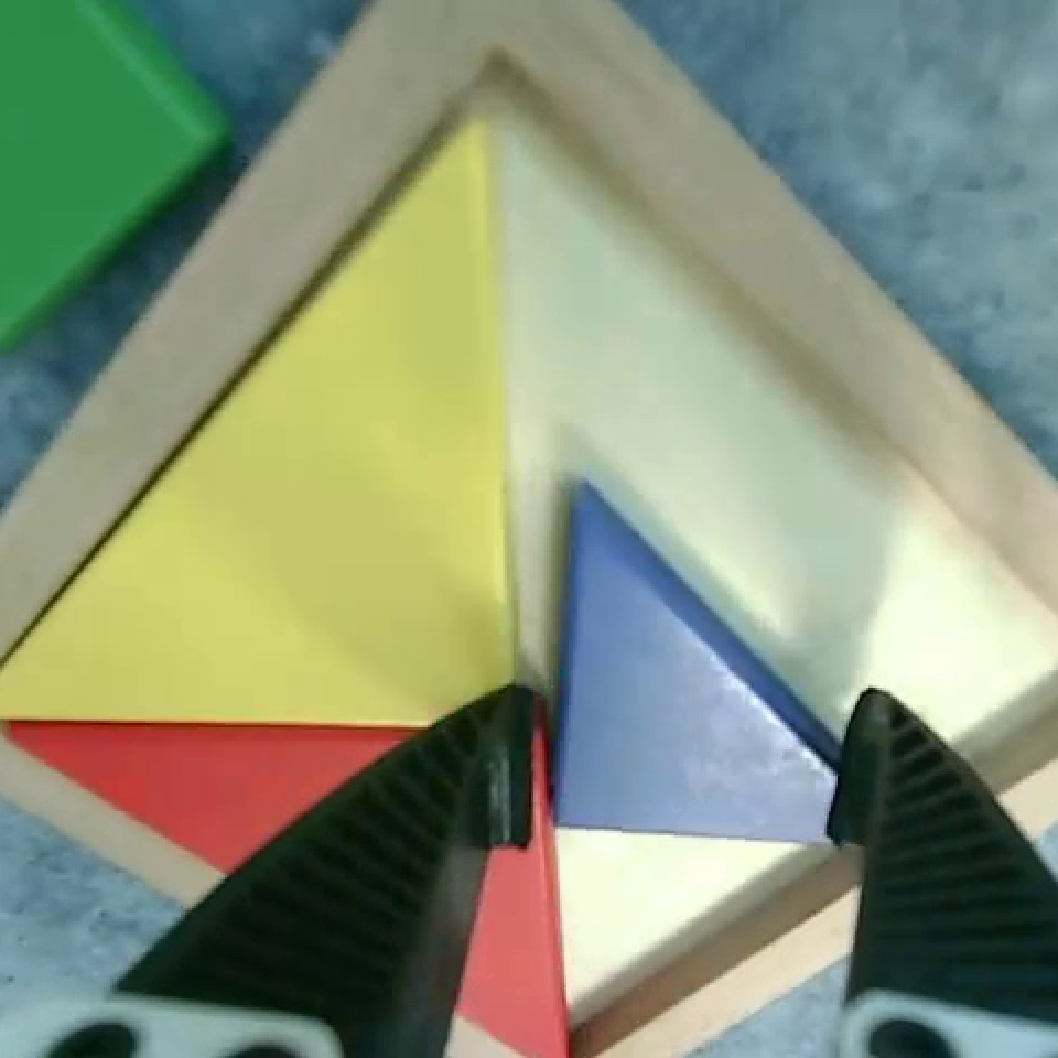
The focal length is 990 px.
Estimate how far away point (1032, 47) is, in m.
0.096
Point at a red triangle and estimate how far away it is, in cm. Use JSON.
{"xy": [197, 772], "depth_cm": 12.6}
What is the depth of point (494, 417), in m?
0.105
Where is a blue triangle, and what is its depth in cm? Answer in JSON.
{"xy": [668, 715], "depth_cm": 12.0}
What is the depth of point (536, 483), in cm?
11.4
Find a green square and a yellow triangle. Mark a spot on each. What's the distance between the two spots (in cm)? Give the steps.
Green square: at (18, 155), depth ≈ 9.4 cm
Yellow triangle: at (329, 532), depth ≈ 11.1 cm
Difference across the image ≈ 4.3 cm
Depth difference = 11.1 - 9.4 = 1.7 cm
Total distance = √(difference across the image² + depth difference²) = √(4.3² + 1.7²) = 4.6 cm
